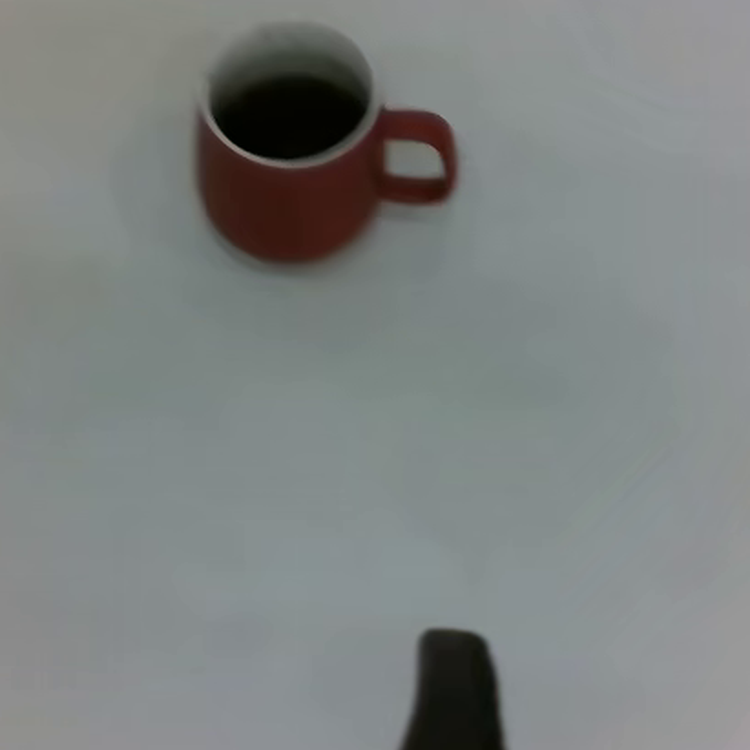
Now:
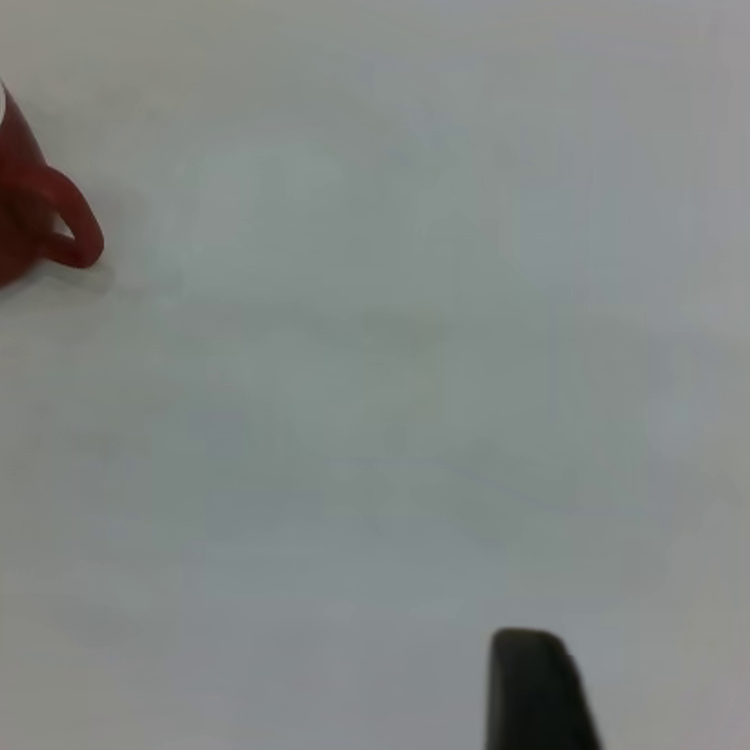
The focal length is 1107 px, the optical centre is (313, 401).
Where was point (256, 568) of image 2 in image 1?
[211, 551]
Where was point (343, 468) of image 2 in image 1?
[300, 449]
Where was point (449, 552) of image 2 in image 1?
[402, 537]
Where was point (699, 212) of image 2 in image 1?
[669, 183]
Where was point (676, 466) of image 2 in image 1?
[627, 452]
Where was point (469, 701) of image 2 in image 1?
[415, 687]
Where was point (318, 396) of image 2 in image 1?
[277, 374]
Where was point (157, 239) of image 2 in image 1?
[115, 200]
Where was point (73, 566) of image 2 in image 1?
[30, 547]
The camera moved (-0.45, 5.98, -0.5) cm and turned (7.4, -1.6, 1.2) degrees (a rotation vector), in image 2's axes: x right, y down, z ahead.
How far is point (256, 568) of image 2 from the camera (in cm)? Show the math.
Same point in image 1: (211, 551)
Lens distortion: small
With the camera's turn undone = (211, 551) rotated by (-7.4, 1.6, -1.2) degrees = (245, 701)
Shift in y = 701 − 568 = 133 px
Pixels from centre = 701 − 401 = 300 px
Depth = (focal length × move down − pixels from centre × move ahead) / shift = (1107 × 5.98 − 300 × (-0.5)) / 133 = (6619.86 − (-150)) / 133 = 6769.86 / 133 = 50.9 cm
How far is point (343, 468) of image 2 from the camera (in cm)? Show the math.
Same point in image 1: (300, 449)
Lens distortion: small
With the camera's turn undone = (300, 449) rotated by (-7.4, 1.6, -1.2) degrees = (334, 594)
Shift in y = 594 − 468 = 126 px
Pixels from centre = 594 − 401 = 193 px
Depth = (focal length × move down − pixels from centre × move ahead) / shift = (1107 × 5.98 − 193 × (-0.5)) / 126 = (6619.86 − (-96.5)) / 126 = 6716.36 / 126 = 53.3 cm
